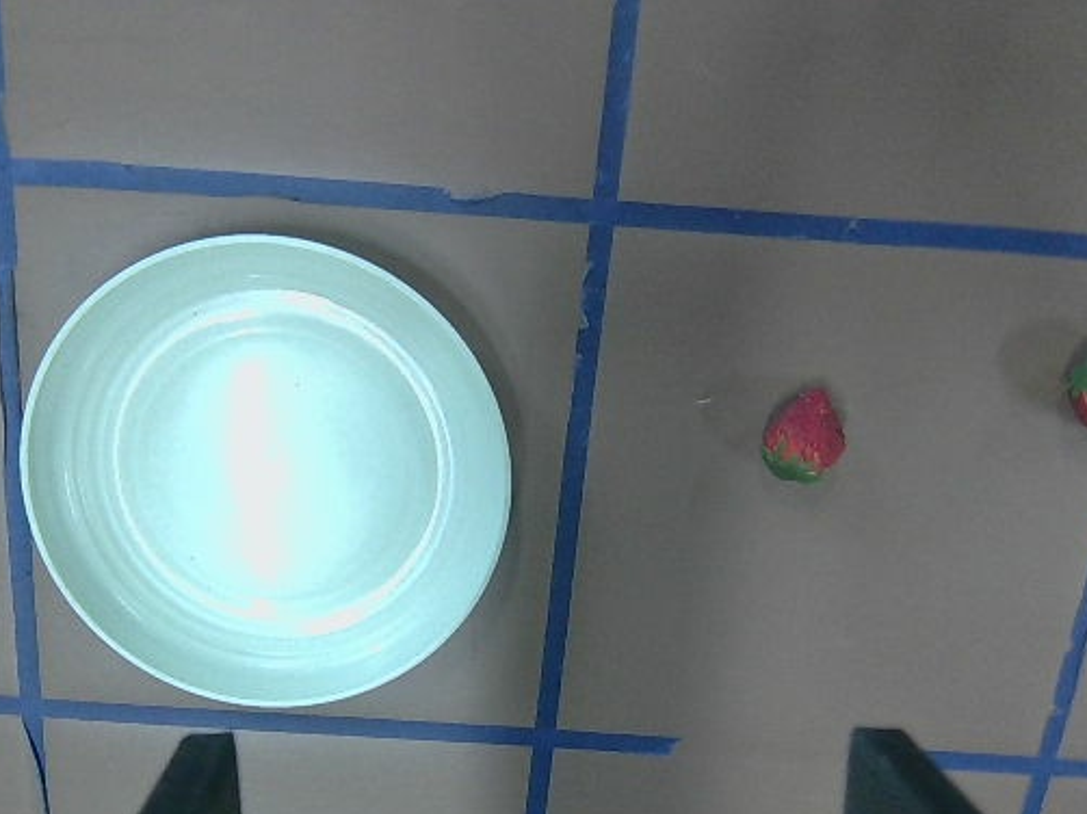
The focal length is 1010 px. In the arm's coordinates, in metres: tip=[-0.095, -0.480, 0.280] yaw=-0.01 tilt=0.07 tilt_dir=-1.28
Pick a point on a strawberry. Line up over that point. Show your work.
Strawberry: pixel (804, 438)
Where the gripper would land: (495, 431)
Error right in the image ≈ 0.123 m
Error up in the image ≈ -0.004 m
Image right, in the arm's axes = (cos(yaw), sin(yaw)) = (cos(-0.01), sin(-0.01)) = (1.000, -0.010)
Image up, in the arm's axes = (-sin(yaw), cos(yaw)) = (0.010, 1.000)
Move = error right × image right + error up × image up = 0.123 × (1.000, -0.010) + (-0.004) × (0.010, 1.000) = (0.123, -0.005) m
New position = tip + move = (-0.095, -0.480) + (0.123, -0.005) = (0.028, -0.485) m
Distance to move = √(0.123² + (-0.005)²) = 0.123 m
Lined up to begin with (within 0.02 m)? 0.123 ≥ 0.02, so no
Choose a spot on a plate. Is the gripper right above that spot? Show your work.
Plate: pixel (265, 442)
Where the gripper would land: (495, 431)
Error right in the image ≈ -0.095 m
Error up in the image ≈ -0.006 m
Image right, in the arm's axes = (cos(yaw), sin(yaw)) = (cos(-0.01), sin(-0.01)) = (1.000, -0.010)
Image up, in the arm's axes = (-sin(yaw), cos(yaw)) = (0.010, 1.000)
Move = error right × image right + error up × image up = -0.095 × (1.000, -0.010) + (-0.006) × (0.010, 1.000) = (-0.095, -0.005) m
New position = tip + move = (-0.095, -0.480) + (-0.095, -0.005) = (-0.190, -0.485) m
Distance to move = √((-0.095)² + (-0.005)²) = 0.095 m
Lined up (within 0.02 m)? 0.095 ≥ 0.02, so no
